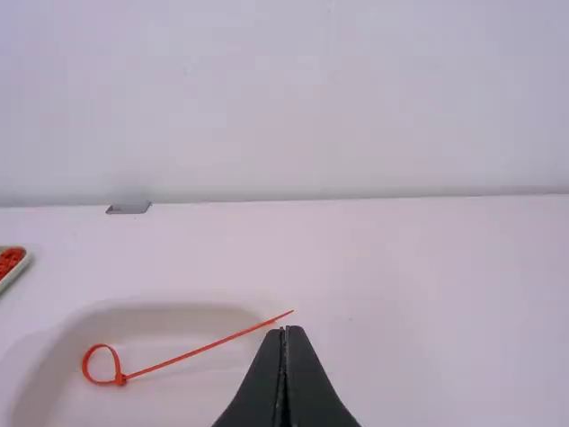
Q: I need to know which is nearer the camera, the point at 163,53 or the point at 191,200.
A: The closer one is the point at 163,53.
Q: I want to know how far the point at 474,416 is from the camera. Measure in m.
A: I'd say 0.269 m.
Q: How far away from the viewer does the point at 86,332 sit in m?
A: Its depth is about 0.315 m.
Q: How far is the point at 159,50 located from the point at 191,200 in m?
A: Straight line: 0.233 m.
